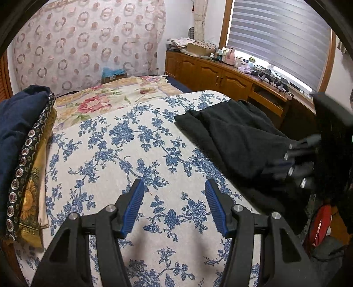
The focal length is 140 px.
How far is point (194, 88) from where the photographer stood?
1.708m

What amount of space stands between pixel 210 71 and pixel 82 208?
1.646m

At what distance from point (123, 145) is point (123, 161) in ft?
0.123

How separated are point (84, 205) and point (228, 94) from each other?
149.8cm

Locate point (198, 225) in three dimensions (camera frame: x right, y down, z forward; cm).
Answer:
(3.0, 10.0, 15.1)

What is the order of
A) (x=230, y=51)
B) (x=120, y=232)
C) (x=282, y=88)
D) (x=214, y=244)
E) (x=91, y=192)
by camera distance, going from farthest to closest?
(x=230, y=51) > (x=282, y=88) > (x=91, y=192) > (x=214, y=244) > (x=120, y=232)

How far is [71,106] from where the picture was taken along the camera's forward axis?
81.1 centimetres

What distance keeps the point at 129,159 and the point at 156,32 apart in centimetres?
211.1

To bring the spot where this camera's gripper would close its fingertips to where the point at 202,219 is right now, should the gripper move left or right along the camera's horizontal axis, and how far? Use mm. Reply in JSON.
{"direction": "right", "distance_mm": 36}

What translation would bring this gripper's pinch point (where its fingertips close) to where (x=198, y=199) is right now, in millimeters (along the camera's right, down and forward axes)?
(33, 38, 48)

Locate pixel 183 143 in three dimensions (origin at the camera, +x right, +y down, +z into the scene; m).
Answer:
(0.015, -0.007, 0.255)

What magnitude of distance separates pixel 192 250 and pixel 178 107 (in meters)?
0.319

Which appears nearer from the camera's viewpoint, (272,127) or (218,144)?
(218,144)

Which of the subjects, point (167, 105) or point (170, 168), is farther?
point (167, 105)

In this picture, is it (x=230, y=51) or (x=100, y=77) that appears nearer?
(x=230, y=51)

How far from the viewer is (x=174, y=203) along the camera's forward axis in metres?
0.171

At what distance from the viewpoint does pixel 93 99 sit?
0.884 meters

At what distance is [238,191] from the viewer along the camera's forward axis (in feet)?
0.620

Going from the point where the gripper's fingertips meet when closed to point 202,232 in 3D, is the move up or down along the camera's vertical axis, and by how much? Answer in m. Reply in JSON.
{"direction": "down", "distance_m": 0.073}

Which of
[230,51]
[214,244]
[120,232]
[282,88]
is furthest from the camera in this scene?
[230,51]

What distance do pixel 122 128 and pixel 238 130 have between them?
0.805 ft

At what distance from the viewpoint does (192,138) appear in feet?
0.859

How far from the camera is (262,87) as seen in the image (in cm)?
95.9

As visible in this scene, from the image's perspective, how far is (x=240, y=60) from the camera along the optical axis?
1243mm

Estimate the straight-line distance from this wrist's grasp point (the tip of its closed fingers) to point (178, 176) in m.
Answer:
0.075

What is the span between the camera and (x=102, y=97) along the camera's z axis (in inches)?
35.81

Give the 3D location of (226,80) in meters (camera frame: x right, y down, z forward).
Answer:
(0.551, -0.707, 1.247)
